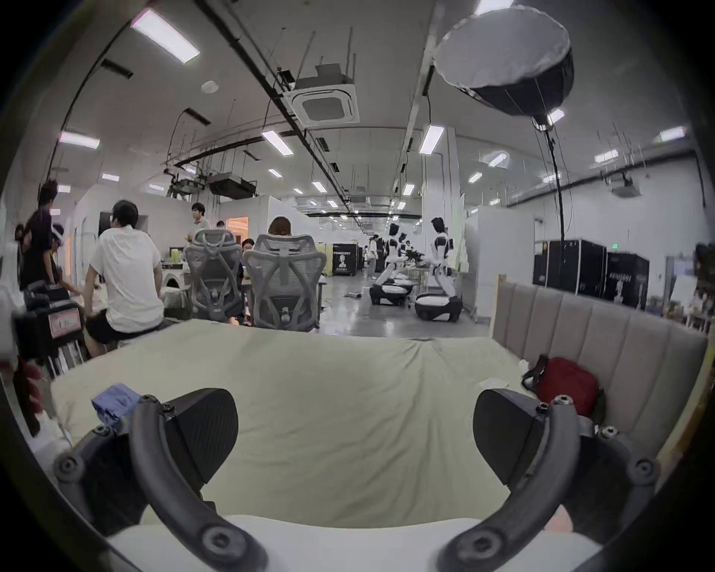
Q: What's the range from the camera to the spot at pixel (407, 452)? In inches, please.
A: 15.2 in
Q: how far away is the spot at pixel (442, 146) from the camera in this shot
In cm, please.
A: 508.0 cm
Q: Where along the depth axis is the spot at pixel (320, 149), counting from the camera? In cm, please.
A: 645.4 cm
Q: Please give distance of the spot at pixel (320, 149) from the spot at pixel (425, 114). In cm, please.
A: 382.0 cm
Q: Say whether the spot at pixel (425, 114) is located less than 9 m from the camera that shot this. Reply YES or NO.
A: YES
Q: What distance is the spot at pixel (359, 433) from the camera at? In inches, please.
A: 18.0 in
